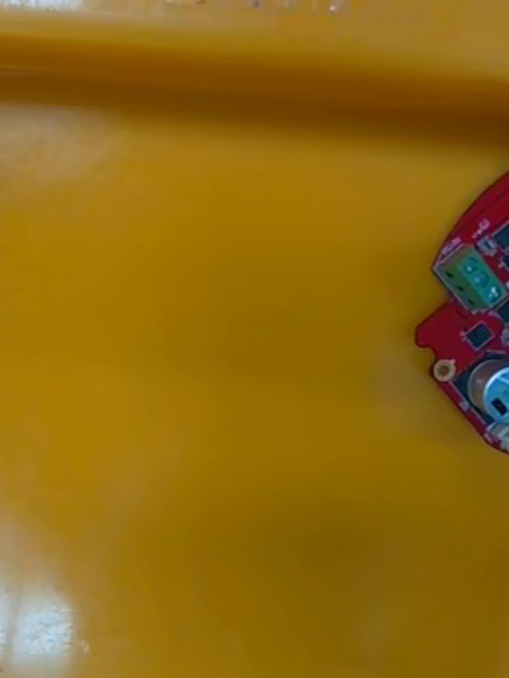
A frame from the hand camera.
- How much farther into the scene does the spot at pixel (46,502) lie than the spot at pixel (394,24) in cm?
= 8.6
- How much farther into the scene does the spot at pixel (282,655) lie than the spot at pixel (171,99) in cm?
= 5.5
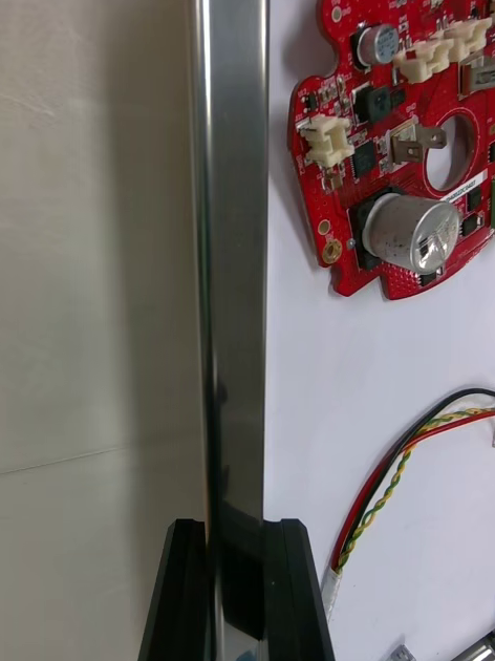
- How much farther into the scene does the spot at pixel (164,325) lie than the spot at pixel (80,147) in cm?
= 2.1
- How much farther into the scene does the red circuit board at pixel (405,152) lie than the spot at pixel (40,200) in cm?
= 3.0
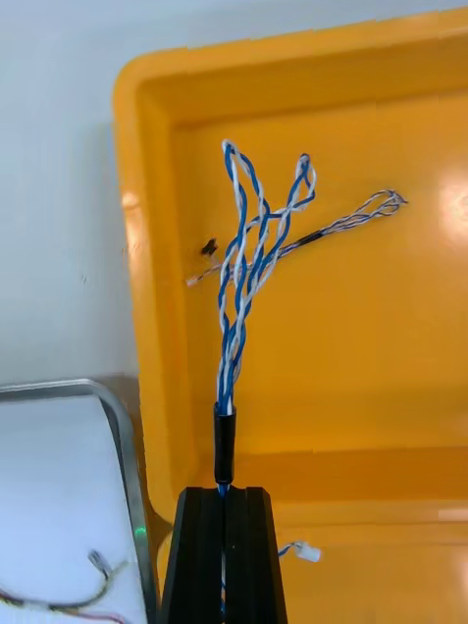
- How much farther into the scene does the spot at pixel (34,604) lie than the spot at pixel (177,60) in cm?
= 10.5
